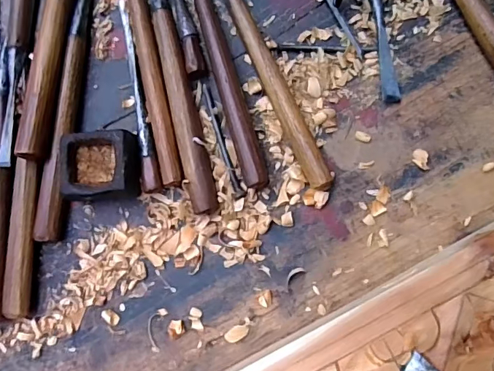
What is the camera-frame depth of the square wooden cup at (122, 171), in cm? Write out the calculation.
Edges: (59, 164), (140, 164)
Real size parallel to the image plane ≈ 5.6 cm
Apparent size = 140 - 59 = 81 px
Focal length ≈ 450 px
Distance from the camera = focal length * real size / apparent size = 450 * 5.6 / 81 = 31.1 cm
